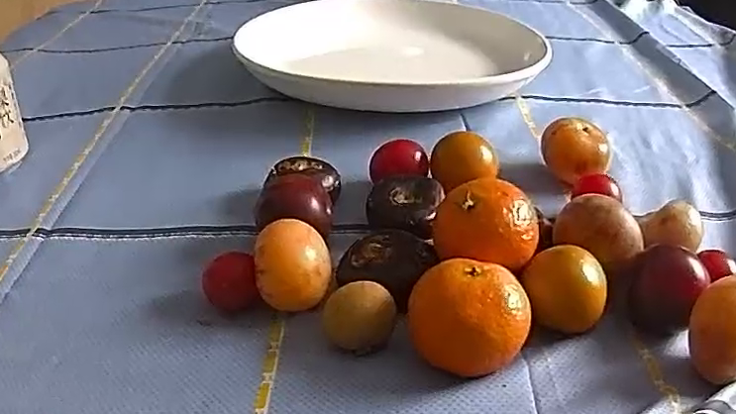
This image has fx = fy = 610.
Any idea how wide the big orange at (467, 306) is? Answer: Width-wise, the big orange at (467, 306) comes in at 2 in.
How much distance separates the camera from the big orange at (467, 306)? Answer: Seen from the camera, the big orange at (467, 306) lies at a depth of 9 in.
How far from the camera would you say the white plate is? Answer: Looking through the camera, the white plate is about 21 in away.
